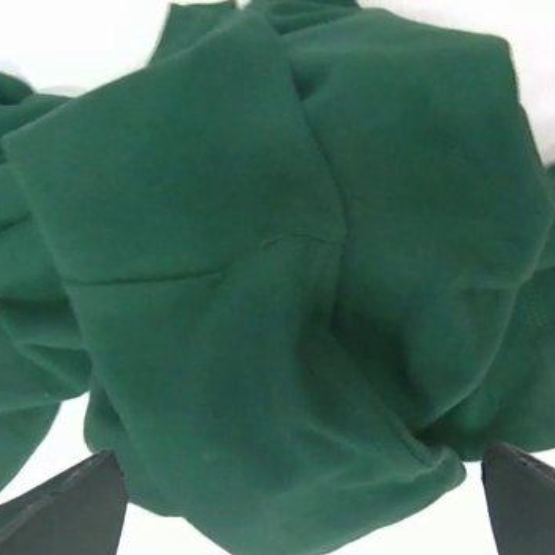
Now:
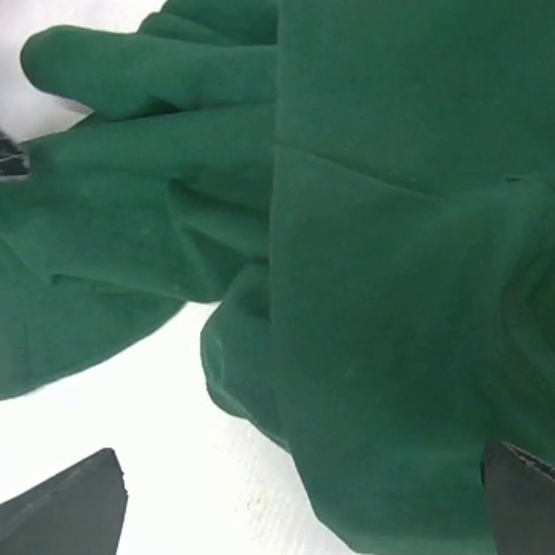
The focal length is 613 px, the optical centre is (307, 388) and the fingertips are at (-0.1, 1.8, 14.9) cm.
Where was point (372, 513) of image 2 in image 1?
[281, 540]
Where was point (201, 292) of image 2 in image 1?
[68, 390]
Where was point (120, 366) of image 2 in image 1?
[30, 476]
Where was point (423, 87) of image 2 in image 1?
[164, 186]
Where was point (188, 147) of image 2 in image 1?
out of view
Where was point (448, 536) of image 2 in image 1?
[349, 529]
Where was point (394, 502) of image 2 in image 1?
[293, 527]
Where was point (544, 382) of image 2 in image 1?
[353, 405]
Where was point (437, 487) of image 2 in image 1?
[321, 504]
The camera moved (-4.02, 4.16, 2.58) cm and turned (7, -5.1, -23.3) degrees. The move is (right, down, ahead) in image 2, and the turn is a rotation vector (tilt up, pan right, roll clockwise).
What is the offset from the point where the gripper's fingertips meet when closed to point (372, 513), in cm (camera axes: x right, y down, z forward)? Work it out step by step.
In image 1: (281, 540)
Lens distortion: small
Without the rotation = (281, 540) rotated by (-7, 5.1, 23.3) degrees = (259, 607)
Disparity in x = 259 - 372 = -113 px
Pixels from centre = 259 - 307 = -48 px
Depth = (focal length * move right - pixels from centre * move ahead) / disparity = (613 * (-4.02) - (-48) * 2.58) / (-113) = (-2464.26 - (-123.84)) / (-113) = -2340.42 / (-113) = 20.7 cm
Right of the camera = (x - centre x) * depth / focal length = (372 - 307) * 20.7 / 613 = 2.2 cm
Down from the camera = (y - centre y) * depth / focal length = (513 - 388) * 20.7 / 613 = 4.2 cm
Offset = (right, down, depth) - fingertips = (2.2, 4.2, 20.7) - (-0.1, 1.8, 14.9) = (2.3, 2.4, 5.8) cm
If I closed now, would that point be between the fingertips? no
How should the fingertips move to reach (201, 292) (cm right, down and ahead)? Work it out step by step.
In image 1: (68, 390)
Lens distortion: small
Without the rotation = (68, 390) rotated by (-7, 5.1, 23.3) degrees = (131, 381)
Disparity in y = 381 - 292 = 89 px
Pixels from centre = 381 - 388 = -7 px
Depth = (focal length * move down - pixels from centre * move ahead) / disparity = (613 * 4.16 - (-7) * 2.58) / 89 = (2550.08 - (-18.06)) / 89 = 2568.14 / 89 = 28.9 cm
Right of the camera = (x - centre x) * depth / focal length = (201 - 307) * 28.9 / 613 = -5.0 cm
Down from the camera = (y - centre y) * depth / focal length = (292 - 388) * 28.9 / 613 = -4.5 cm
Offset = (right, down, depth) - fingertips = (-5.0, -4.5, 28.9) - (-0.1, 1.8, 14.9) = (-4.9, -6.3, 14.0) cm
If I closed now, would that point be between the fingertips? no
